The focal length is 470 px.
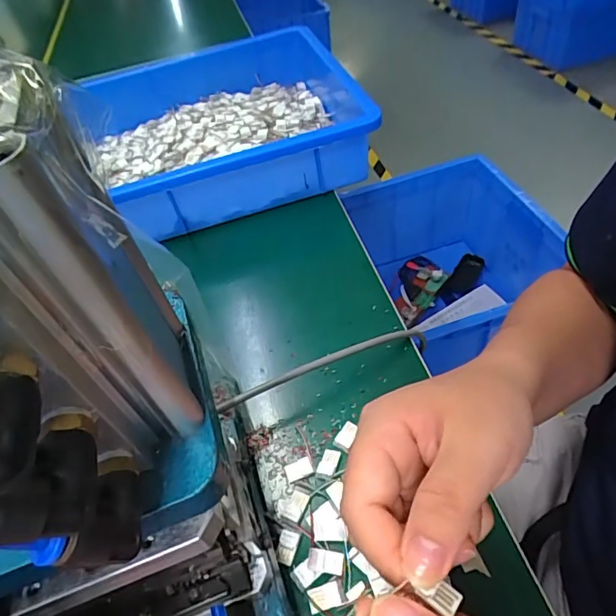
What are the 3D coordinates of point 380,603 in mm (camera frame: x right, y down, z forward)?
(26, 106, 172)

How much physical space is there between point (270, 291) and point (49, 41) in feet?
4.55

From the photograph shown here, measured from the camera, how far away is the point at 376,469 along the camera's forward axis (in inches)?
8.15

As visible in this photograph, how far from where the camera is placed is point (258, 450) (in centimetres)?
33.4

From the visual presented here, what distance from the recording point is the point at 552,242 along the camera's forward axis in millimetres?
823

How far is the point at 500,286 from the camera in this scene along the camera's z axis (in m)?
1.02

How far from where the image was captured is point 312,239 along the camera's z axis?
18.60 inches

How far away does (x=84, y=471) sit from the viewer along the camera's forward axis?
10.9cm

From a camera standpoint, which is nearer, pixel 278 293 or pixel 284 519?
pixel 284 519

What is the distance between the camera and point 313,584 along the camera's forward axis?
0.902 feet

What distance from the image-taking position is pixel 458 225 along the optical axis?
107.4cm

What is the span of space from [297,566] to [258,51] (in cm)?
57.5

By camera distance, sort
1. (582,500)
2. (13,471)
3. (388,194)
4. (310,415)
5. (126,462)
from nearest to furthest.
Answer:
(13,471) → (126,462) → (310,415) → (582,500) → (388,194)

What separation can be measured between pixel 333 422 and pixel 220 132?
0.36 m

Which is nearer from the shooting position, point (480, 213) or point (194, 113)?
point (194, 113)

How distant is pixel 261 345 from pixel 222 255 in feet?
0.44

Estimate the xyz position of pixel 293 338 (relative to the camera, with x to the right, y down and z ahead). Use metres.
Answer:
(-0.012, 0.025, 0.392)

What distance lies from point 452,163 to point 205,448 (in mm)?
904

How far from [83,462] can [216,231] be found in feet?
1.33

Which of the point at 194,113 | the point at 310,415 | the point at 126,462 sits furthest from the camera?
the point at 194,113

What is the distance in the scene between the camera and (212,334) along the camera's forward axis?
39.7 centimetres

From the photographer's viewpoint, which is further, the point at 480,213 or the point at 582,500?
the point at 480,213

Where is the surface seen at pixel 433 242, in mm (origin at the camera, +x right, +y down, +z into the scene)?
(292, -153, 1099)
